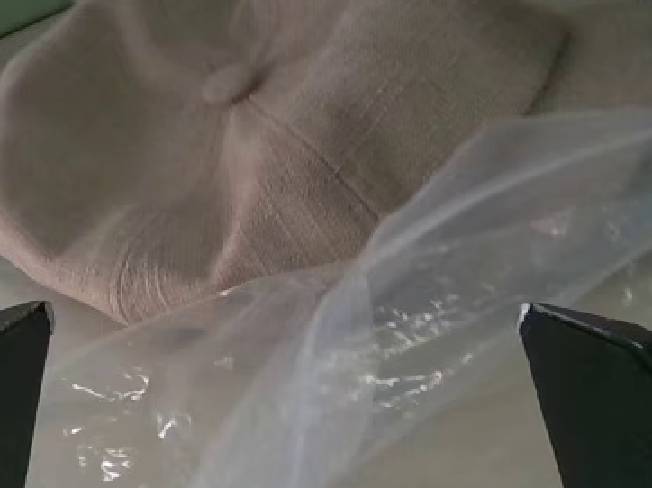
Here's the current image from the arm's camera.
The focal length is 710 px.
> Identify the one closer to the camera: the spot at (289, 245) or the spot at (611, 323). Reply in plain English.
Should be the spot at (611, 323).
> Identify the one closer to the camera: the spot at (478, 38) or the spot at (33, 319). Reply in plain English.
Should be the spot at (33, 319).
> Report the depth value at the spot at (179, 213). Answer in cm. No need to be exact. Reply in plain English.
20 cm.
> camera to the spot at (350, 157) distance pls
Answer in cm. No need to be exact. Reply in plain English.
About 19 cm.
